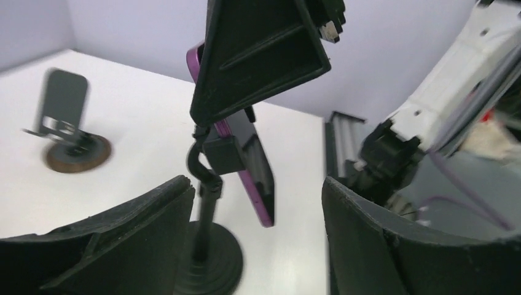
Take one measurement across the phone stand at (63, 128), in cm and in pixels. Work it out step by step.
Actual size ≈ 13.6 cm
Endpoints: (46, 81), (79, 171)
Size in pixels = √((79 - 46)² + (171 - 81)²) = 96 px
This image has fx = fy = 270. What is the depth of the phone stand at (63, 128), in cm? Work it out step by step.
Depth = focal length × actual size / size in pixels = 270 × 13.6 / 96 = 38.2 cm
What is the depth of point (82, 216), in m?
0.347
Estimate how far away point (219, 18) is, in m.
0.127
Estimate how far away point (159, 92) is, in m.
0.632
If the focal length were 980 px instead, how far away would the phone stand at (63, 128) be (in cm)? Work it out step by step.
Depth = focal length × actual size / size in pixels = 980 × 13.6 / 96 = 138.8 cm
